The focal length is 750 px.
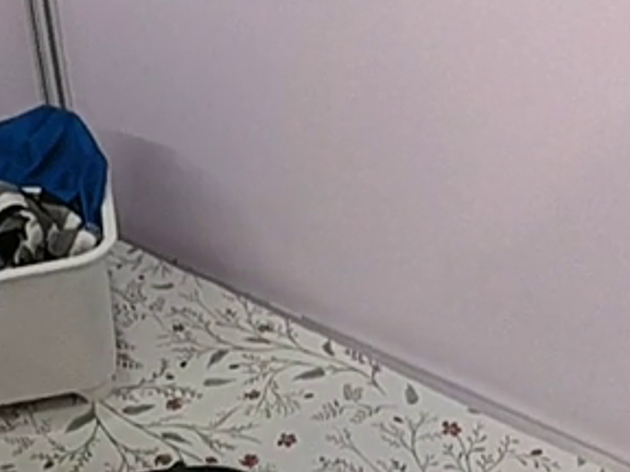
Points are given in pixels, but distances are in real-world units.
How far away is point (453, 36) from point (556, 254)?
7.57 inches

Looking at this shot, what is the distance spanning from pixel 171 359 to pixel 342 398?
18.2cm

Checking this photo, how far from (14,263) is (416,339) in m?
0.387

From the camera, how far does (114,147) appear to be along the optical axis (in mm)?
939

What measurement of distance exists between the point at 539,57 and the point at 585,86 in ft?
0.135

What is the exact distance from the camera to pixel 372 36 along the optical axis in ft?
2.057

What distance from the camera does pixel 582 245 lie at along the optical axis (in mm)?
569

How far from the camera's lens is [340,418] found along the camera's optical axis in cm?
65.5

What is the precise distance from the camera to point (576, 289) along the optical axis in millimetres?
586

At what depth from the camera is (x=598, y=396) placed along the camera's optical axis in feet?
1.984

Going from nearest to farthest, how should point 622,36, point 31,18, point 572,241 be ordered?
1. point 622,36
2. point 572,241
3. point 31,18

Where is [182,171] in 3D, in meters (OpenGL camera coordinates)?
(-0.155, 0.076, -0.865)

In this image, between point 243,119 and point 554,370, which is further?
point 243,119

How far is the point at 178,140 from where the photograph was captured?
0.851 meters

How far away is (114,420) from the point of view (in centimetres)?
65.3

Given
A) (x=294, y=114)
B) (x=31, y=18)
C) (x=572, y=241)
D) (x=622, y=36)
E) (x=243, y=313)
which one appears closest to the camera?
(x=622, y=36)

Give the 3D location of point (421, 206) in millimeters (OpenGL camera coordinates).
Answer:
(95, 27, -663)

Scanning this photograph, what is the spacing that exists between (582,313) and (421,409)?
0.173 metres

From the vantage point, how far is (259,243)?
2.705 ft

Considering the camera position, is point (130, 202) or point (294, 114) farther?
point (130, 202)

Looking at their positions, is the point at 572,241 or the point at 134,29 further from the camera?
the point at 134,29

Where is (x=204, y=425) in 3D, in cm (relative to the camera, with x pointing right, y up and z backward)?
(-9.8, -17.0, -65.0)

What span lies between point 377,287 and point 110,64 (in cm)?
43.2
